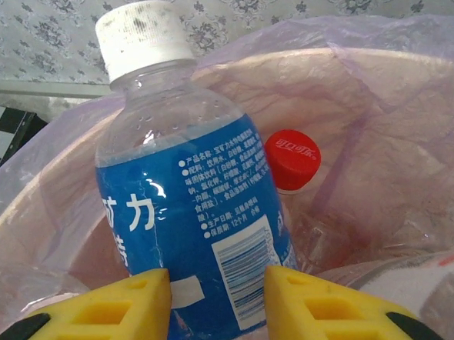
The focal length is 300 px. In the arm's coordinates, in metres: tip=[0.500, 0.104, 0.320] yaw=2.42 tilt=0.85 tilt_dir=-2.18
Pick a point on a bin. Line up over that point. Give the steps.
Bin: pixel (367, 85)
Going straight down, the gripper lands at: (217, 283)
Gap right in the image ≈ 0.062 m
Gap up in the image ≈ 0.075 m
Image right, in the arm's axes = (cos(yaw), sin(yaw)) = (cos(2.42), sin(2.42)) = (-0.751, 0.661)
Image up, in the arm's axes = (-sin(yaw), cos(yaw)) = (-0.661, -0.751)
Move = gap right × image right + gap up × image up = 0.062 × (-0.751, 0.661) + 0.075 × (-0.661, -0.751) = (-0.096, -0.015) m
New position = tip + move = (0.500, 0.104) + (-0.096, -0.015) = (0.404, 0.089) m
Distance to move = √((-0.096)² + (-0.015)²) = 0.097 m
Lined up already (within 0.02 m)? 0.097 ≥ 0.02, so no
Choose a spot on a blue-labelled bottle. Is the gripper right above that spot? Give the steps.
Blue-labelled bottle: pixel (186, 215)
Going straight down, the gripper lands at: (217, 283)
Gap right in the image ≈ -0.007 m
Gap up in the image ≈ 0.018 m
Image right, in the arm's axes = (cos(yaw), sin(yaw)) = (cos(2.42), sin(2.42)) = (-0.751, 0.661)
Image up, in the arm's axes = (-sin(yaw), cos(yaw)) = (-0.661, -0.751)
Move = gap right × image right + gap up × image up = -0.007 × (-0.751, 0.661) + 0.018 × (-0.661, -0.751) = (-0.007, -0.018) m
New position = tip + move = (0.500, 0.104) + (-0.007, -0.018) = (0.493, 0.086) m
Distance to move = √((-0.007)² + (-0.018)²) = 0.019 m
Lined up (within 0.02 m)? 0.019 < 0.02, so yes
